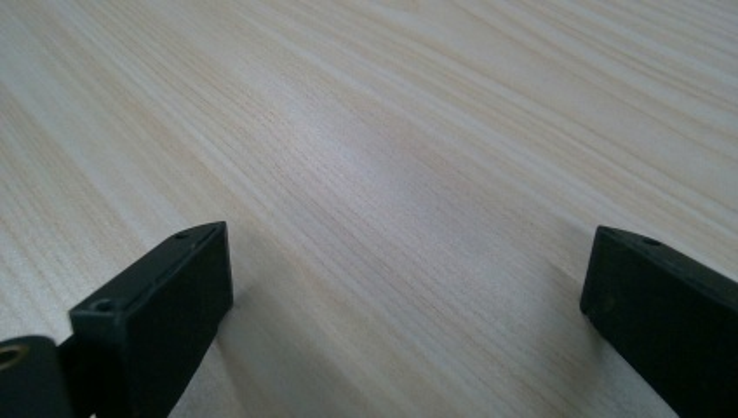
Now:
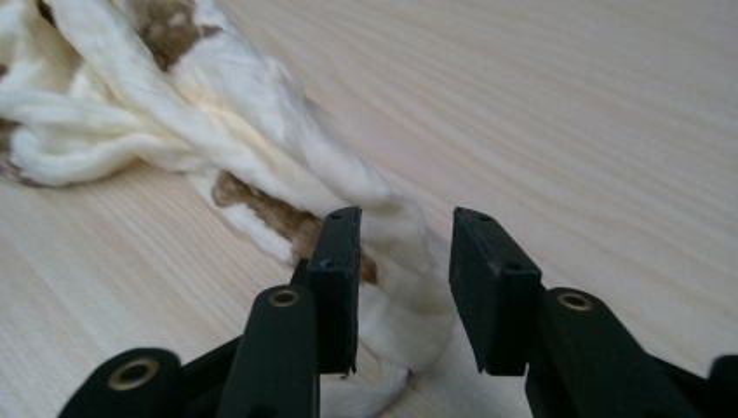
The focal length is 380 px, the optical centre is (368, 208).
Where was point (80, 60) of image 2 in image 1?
out of view
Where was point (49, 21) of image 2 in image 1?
out of view
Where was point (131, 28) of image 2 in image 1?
out of view
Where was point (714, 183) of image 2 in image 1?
out of view
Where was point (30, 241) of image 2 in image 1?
[79, 147]
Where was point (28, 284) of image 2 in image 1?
[78, 194]
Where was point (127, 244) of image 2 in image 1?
[189, 155]
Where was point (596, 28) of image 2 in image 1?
out of view
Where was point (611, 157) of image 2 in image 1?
out of view
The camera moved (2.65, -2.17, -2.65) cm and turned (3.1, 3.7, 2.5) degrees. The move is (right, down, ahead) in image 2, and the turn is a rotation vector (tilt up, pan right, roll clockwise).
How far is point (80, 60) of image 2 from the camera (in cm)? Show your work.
Same point in image 1: out of view, so can't triangulate
Depth ≈ 16.9 cm
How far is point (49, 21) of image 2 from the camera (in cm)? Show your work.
Same point in image 1: out of view, so can't triangulate
Depth ≈ 16.7 cm
